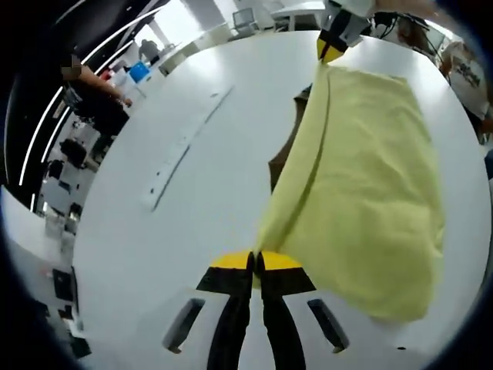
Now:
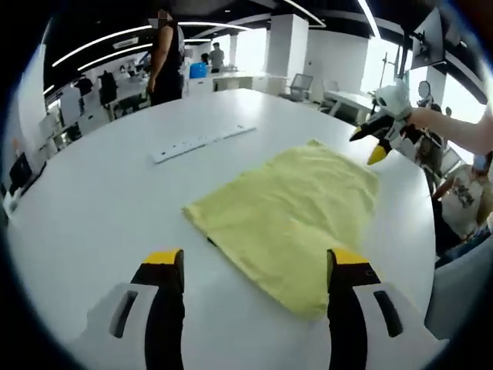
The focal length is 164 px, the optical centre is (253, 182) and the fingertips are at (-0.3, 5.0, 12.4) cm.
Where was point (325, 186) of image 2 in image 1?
[371, 125]
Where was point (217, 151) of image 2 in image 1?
[207, 141]
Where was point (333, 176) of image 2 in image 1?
[369, 106]
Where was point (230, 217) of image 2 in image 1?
[298, 240]
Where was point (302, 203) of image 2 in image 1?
[363, 168]
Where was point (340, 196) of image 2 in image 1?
[392, 131]
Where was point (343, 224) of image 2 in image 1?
[418, 174]
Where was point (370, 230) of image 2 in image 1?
[440, 166]
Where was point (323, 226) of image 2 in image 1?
[400, 190]
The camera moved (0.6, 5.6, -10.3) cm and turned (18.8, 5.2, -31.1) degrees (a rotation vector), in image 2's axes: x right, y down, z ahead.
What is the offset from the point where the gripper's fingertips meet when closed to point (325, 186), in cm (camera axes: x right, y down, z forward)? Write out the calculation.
Same point in image 1: (371, 125)
Lens distortion: noticeable, but triangulation still works here
Without the rotation = (371, 125) rotated by (-18.8, -5.2, 31.1) degrees = (348, 240)
Disparity in y = 240 - 186 = 54 px
Pixels from centre = 240 - 182 = 58 px
Depth = (focal length * move down - pixels from centre * move ahead) / disparity = (164 * 5.6 - 58 * (-10.3)) / 54 = (918.4 - (-597.4)) / 54 = 1515.8 / 54 = 28.1 cm
Right of the camera ≈ 13.2 cm
Down from the camera ≈ 0.8 cm
From the fingertips = (right, down, depth) - fingertips = (13.2, 0.8, 28.1) - (-0.3, 5.0, 12.4) = (13.5, -4.2, 15.7) cm
Is that point where the fingertips would close? no
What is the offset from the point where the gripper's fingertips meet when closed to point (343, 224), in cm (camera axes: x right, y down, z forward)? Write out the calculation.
Same point in image 1: (418, 174)
Lens distortion: too large to triangulate
Depth by eye ≈ 21.4 cm
Right of the camera ≈ 13.6 cm
Down from the camera ≈ 6.4 cm
From the fingertips = (right, down, depth) - fingertips = (13.6, 6.4, 21.4) - (-0.3, 5.0, 12.4) = (13.9, 1.4, 9.0) cm
Is that point where the fingertips would close? no
